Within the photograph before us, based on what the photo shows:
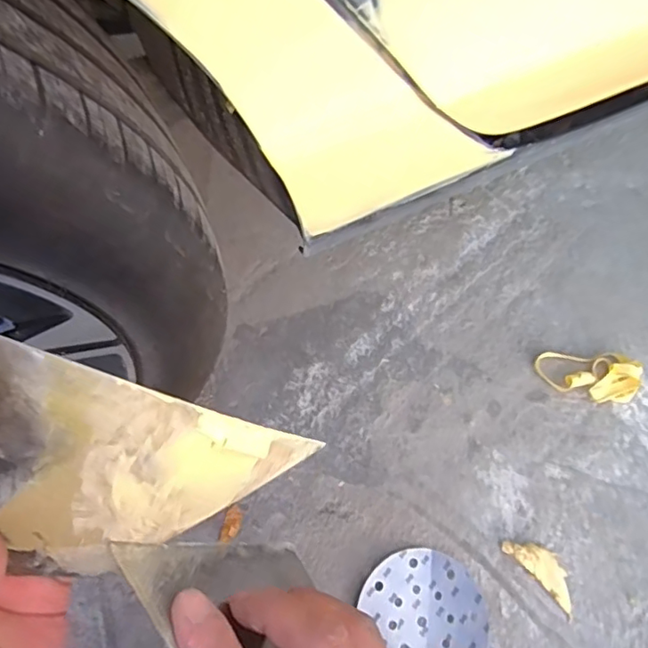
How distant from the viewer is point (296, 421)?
0.696 m

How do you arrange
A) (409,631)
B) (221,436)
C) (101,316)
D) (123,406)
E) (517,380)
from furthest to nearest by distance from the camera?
(517,380), (409,631), (101,316), (221,436), (123,406)

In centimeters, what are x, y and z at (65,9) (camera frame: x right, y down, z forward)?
(-15.2, -18.5, 33.2)

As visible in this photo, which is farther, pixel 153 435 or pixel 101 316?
pixel 101 316

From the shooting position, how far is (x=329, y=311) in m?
0.755

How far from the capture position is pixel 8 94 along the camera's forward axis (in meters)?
0.244

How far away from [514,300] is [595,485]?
25.0cm

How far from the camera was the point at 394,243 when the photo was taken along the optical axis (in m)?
0.792

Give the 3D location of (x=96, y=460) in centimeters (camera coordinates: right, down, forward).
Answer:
(-7.7, 4.6, 19.0)

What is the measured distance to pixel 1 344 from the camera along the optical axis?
0.142 metres

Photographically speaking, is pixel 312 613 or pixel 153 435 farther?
pixel 312 613

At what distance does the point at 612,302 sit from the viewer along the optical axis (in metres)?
0.759

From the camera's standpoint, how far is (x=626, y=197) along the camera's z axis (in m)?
0.827

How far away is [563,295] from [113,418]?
70.4 centimetres

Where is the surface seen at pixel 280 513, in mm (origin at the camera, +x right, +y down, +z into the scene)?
(-51, 222, 663)

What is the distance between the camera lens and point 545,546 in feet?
2.088

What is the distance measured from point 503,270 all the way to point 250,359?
366 millimetres

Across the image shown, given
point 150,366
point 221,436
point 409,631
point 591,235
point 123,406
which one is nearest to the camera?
point 123,406

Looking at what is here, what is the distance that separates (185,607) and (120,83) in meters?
0.294

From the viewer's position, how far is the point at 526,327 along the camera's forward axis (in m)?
0.745

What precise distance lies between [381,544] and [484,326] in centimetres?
30.6

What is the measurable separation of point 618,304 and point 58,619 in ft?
2.430

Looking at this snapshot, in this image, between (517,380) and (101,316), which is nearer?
(101,316)
